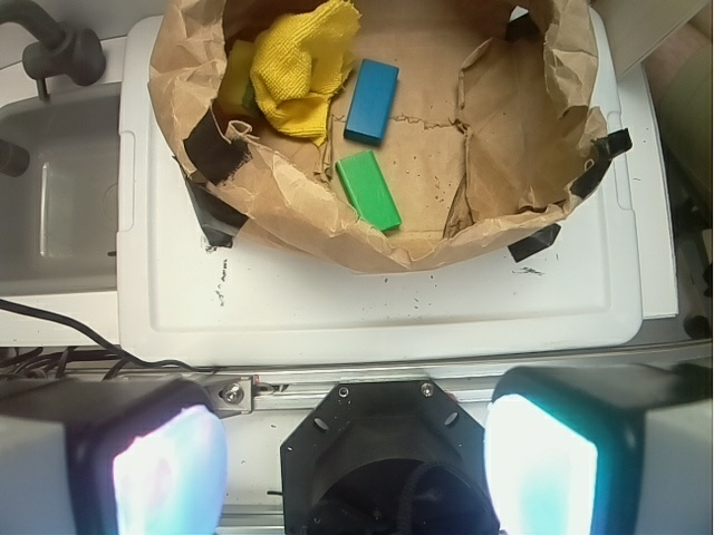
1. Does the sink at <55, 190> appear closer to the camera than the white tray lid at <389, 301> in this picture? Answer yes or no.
no
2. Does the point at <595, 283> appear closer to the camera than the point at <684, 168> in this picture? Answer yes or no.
yes
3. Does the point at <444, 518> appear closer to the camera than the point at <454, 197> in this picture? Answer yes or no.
yes
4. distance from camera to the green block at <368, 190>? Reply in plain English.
27.1 cm or so.
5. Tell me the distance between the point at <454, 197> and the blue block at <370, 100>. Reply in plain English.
Just about 9.7 cm.
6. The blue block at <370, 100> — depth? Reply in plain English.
Its depth is about 27.2 cm.
